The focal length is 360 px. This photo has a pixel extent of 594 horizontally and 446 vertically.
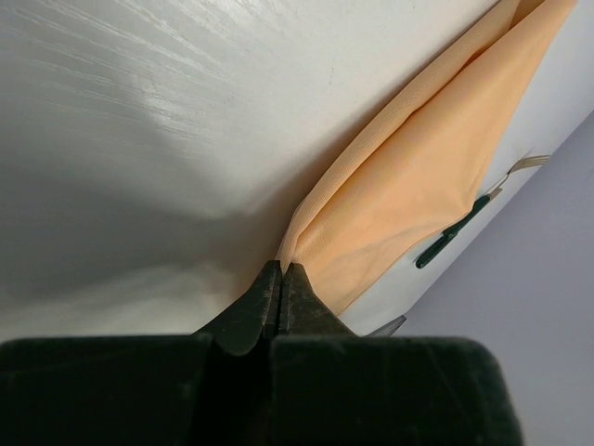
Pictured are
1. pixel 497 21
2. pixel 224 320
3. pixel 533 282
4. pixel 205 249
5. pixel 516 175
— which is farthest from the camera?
pixel 533 282

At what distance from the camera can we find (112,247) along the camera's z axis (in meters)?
0.105

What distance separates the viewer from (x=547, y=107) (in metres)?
0.373

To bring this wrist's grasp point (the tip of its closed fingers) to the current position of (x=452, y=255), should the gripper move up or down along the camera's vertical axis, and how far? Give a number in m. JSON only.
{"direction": "down", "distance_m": 0.034}

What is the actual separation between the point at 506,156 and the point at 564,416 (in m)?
0.615

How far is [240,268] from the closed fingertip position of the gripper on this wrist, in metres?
0.026

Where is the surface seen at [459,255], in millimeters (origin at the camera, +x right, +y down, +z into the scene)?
(349, 58, 788)

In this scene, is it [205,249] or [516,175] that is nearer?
[205,249]

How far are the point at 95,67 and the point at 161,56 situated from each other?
14 mm

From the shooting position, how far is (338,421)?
0.097 ft

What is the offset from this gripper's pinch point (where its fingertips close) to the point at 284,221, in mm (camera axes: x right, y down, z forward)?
(-1, -19, 12)

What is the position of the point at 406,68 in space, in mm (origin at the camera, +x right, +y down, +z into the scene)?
(43, -64, 145)

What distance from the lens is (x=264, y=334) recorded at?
0.076 metres

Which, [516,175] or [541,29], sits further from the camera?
[516,175]

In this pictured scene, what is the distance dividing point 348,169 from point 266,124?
49 mm

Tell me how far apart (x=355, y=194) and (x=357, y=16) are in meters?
0.077

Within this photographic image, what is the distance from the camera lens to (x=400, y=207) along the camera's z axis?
220 mm

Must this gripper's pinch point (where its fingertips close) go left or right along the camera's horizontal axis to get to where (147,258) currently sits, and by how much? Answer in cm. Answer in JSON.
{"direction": "left", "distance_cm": 4.4}

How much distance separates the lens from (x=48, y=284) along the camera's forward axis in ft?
0.322

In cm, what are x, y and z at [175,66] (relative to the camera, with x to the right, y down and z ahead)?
(-2.8, -3.6, 8.1)

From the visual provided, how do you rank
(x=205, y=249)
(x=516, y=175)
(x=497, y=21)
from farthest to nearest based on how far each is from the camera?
(x=516, y=175)
(x=497, y=21)
(x=205, y=249)

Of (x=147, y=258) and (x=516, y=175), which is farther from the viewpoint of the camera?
(x=516, y=175)

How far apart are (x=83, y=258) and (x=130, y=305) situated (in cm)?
3.4

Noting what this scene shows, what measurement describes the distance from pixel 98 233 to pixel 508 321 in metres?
0.847

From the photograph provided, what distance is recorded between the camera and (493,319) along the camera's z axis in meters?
0.772

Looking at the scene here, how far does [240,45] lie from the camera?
0.088 meters

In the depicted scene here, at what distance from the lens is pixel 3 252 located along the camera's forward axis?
0.083m
